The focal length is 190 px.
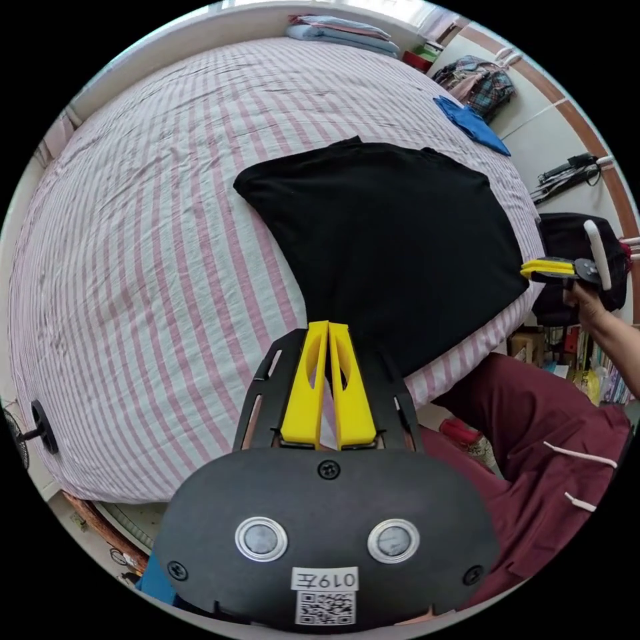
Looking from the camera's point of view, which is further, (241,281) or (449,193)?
(449,193)

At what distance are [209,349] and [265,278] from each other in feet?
0.323

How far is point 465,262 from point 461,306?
7.4cm

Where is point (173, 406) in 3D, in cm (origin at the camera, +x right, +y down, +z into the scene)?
(-17.8, 9.7, 16.6)

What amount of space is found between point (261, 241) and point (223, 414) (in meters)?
0.197

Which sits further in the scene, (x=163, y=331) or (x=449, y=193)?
(x=449, y=193)

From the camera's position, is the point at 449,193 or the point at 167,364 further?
the point at 449,193

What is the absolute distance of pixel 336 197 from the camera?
190 mm

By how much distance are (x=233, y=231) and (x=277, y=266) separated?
0.223 feet

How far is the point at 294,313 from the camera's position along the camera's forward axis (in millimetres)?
195

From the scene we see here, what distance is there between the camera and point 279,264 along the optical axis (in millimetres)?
194

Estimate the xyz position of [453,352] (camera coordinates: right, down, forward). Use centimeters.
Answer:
(18.1, 3.9, 22.1)

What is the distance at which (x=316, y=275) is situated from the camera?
0.611 feet

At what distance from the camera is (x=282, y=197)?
0.178 metres

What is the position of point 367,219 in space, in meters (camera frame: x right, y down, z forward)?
(0.052, -0.124, 0.198)

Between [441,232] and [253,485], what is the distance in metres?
0.317

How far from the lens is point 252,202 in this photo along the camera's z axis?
0.174m

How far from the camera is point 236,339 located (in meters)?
0.186

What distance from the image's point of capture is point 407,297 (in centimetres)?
20.1

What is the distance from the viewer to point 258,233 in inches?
7.46

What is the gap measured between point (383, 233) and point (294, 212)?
4.17 inches
